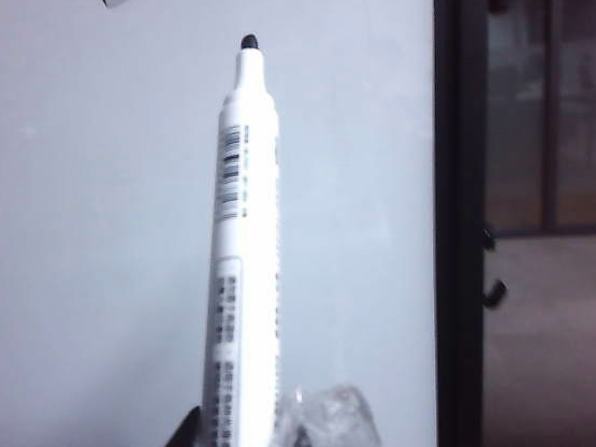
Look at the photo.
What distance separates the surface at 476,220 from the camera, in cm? 39.3 cm
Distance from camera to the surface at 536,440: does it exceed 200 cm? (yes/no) No
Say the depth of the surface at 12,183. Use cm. 44.0 cm
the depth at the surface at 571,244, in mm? 2883 mm
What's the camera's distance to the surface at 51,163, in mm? 432 mm
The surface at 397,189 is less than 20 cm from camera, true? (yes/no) No
